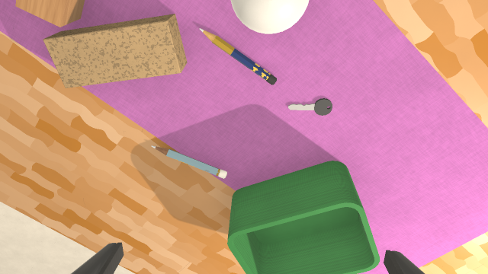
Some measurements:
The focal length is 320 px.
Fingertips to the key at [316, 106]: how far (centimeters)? around 26.4 centimeters
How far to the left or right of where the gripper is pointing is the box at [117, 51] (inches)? left by 5.1 inches
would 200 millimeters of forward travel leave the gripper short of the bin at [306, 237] yes
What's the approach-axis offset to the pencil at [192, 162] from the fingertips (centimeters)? around 26.4 centimeters
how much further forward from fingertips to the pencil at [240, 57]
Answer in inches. around 9.4 inches
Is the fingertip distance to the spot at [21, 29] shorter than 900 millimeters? yes
